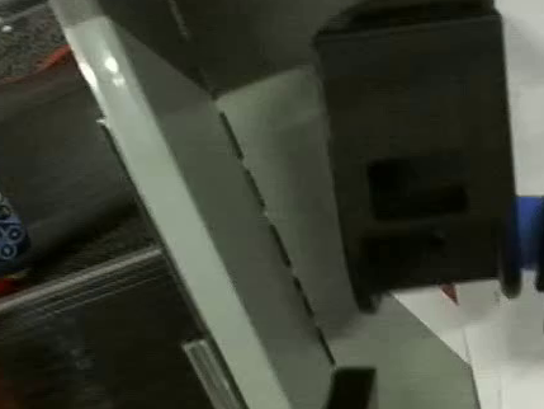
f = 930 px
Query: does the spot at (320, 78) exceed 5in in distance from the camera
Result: yes
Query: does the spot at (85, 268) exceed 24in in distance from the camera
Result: yes
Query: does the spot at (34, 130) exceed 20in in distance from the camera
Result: yes
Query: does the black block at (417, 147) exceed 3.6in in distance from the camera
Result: yes
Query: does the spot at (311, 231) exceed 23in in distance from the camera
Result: no
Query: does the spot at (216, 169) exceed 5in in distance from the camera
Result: yes
